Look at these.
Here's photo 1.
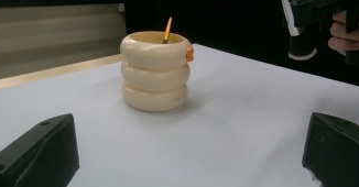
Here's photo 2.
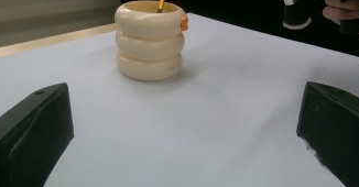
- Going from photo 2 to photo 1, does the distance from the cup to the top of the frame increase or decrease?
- increase
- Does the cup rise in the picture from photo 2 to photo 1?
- no
